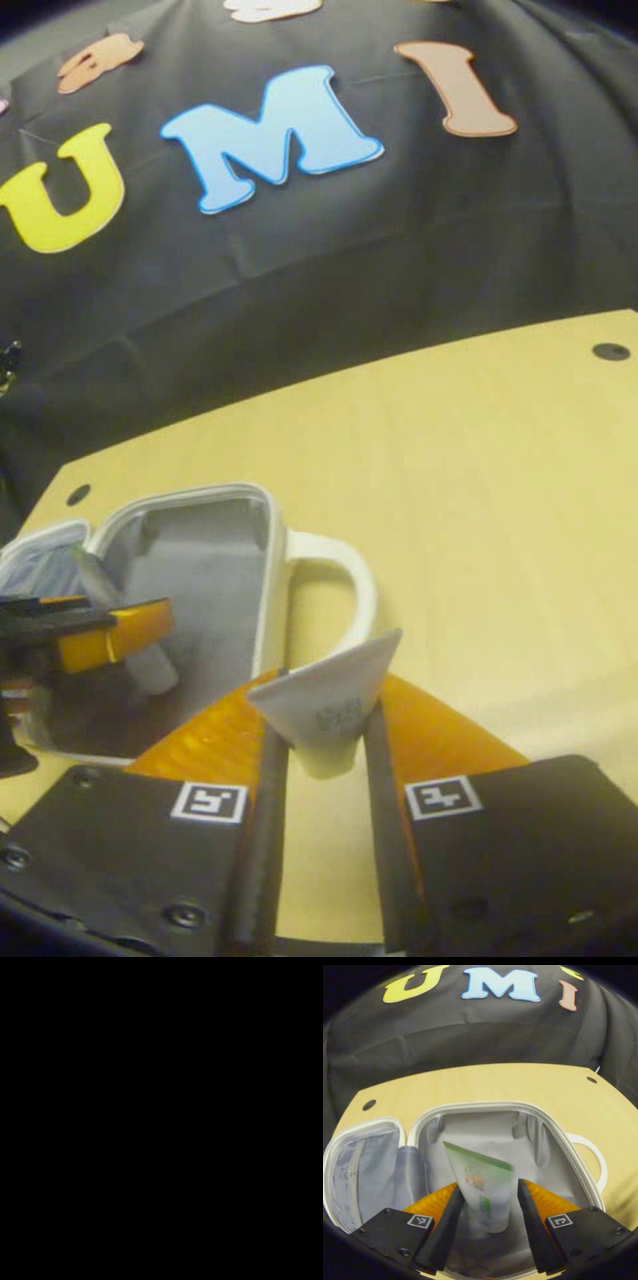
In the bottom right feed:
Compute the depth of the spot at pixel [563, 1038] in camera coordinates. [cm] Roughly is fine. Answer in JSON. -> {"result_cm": 65}
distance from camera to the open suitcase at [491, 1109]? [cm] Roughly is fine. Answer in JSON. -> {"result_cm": 28}
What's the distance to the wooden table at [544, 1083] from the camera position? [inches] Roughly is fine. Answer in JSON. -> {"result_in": 20}
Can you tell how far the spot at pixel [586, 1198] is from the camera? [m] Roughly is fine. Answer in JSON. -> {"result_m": 0.15}
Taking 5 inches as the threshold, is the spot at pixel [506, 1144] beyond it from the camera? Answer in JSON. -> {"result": true}
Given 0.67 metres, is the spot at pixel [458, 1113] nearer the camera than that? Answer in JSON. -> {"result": true}
